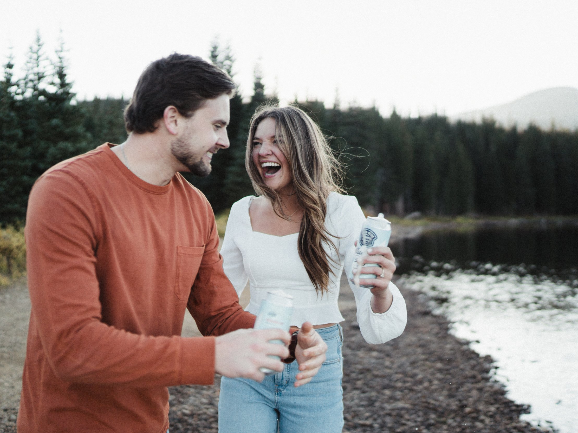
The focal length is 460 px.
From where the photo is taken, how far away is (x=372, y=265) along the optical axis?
2.27 m

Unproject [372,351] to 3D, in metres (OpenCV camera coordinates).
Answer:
(1.69, 2.72, 9.27)

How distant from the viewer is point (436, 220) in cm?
5776

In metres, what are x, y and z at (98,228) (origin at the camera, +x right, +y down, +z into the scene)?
(-0.67, 0.04, 1.62)

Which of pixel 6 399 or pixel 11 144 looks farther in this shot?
pixel 11 144

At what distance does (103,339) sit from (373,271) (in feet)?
4.27

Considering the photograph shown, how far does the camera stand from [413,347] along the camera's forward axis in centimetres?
983

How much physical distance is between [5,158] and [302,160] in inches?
859

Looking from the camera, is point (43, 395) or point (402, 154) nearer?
point (43, 395)

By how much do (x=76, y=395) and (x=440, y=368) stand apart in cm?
811

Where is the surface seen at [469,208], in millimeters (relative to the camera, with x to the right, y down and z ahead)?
(24560, -1063, 62830)

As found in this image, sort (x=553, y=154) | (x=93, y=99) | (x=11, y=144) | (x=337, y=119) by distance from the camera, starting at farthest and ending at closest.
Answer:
(x=553, y=154), (x=93, y=99), (x=337, y=119), (x=11, y=144)

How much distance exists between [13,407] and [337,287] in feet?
16.1

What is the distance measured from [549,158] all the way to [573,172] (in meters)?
4.41

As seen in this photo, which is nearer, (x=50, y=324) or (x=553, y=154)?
(x=50, y=324)

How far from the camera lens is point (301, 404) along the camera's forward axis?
2.45 metres

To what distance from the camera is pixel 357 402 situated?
22.5 feet

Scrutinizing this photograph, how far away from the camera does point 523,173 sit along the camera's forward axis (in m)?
65.0

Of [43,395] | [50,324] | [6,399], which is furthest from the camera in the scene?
[6,399]

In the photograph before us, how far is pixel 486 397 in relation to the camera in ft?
24.5

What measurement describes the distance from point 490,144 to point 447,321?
6800 centimetres

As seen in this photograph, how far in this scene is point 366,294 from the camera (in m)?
2.60

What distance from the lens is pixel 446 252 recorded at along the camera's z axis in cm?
2757
